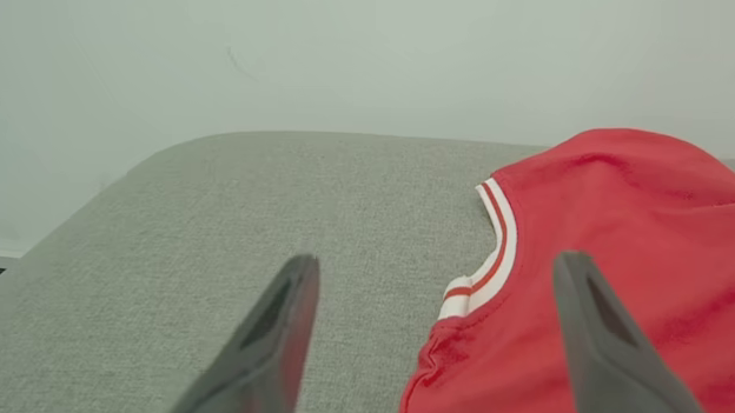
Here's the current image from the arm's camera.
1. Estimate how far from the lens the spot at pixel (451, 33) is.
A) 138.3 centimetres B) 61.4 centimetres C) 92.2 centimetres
B
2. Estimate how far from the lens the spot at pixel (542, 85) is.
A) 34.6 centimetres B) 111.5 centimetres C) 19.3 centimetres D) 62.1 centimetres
D
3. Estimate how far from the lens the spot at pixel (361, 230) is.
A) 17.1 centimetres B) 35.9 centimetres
B
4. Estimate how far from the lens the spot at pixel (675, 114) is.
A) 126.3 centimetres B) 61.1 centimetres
B
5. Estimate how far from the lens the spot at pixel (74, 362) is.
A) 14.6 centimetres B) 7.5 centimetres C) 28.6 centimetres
C
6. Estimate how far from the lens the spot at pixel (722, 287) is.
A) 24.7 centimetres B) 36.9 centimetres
A
